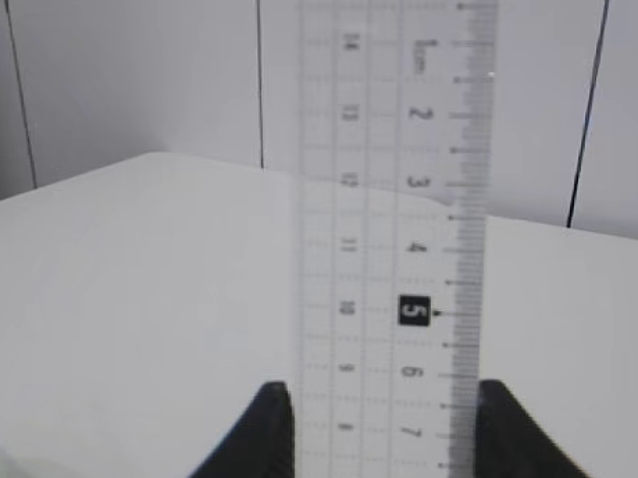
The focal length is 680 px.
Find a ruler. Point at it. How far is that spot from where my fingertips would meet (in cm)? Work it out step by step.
Where the fingertips would meet: pixel (378, 400), depth ≈ 12.1 cm
Ruler: pixel (396, 22), depth ≈ 10.4 cm
Ahead = object depth - fingertip depth = 10.4 - 12.1 = -1.7 cm
Right of the fingertips ≈ 0.3 cm
Down from the fingertips ≈ -6.1 cm
Straight-line distance = √(ahead² + right² + down²) = √((-1.7)² + 0.3² + (-6.1)²) = 6.3 cm
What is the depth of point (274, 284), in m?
0.59
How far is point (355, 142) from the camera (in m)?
0.11
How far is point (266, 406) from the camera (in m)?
0.10
